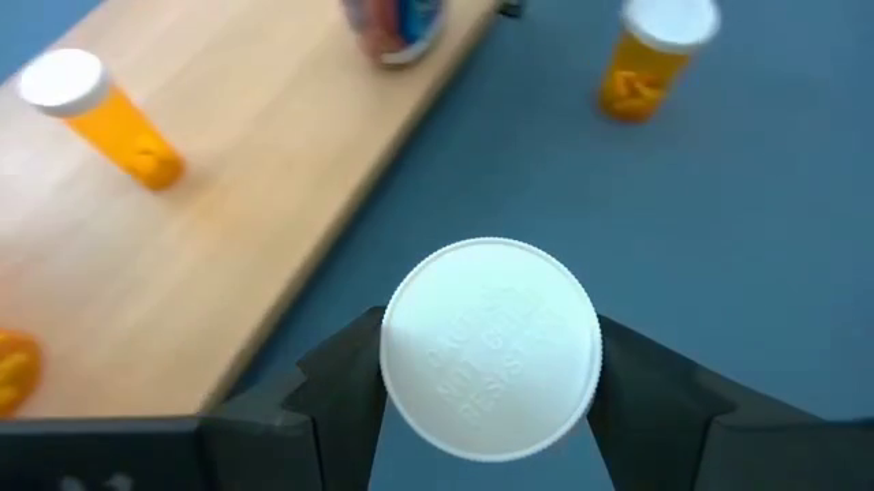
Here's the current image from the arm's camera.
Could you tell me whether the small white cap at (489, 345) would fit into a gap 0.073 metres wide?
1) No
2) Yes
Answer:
2
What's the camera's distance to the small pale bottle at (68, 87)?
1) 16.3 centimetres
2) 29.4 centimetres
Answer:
1
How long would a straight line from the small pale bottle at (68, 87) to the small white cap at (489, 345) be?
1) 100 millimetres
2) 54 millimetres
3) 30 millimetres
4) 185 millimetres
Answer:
4
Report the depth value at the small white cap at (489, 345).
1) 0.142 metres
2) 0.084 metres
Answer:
2
